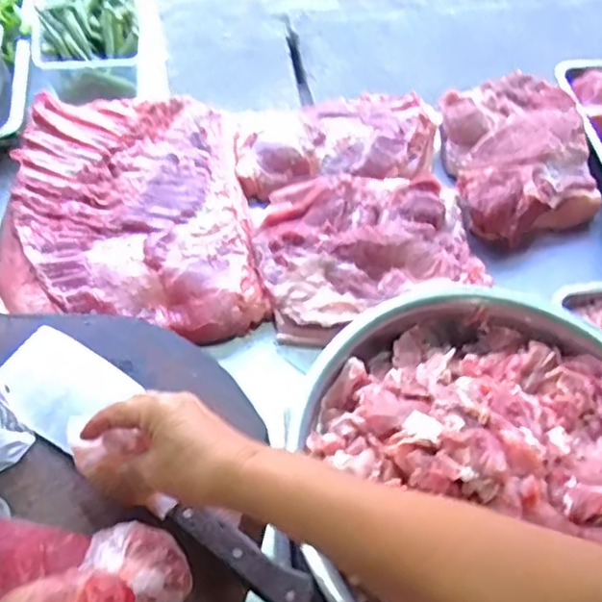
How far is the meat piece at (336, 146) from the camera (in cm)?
88.9
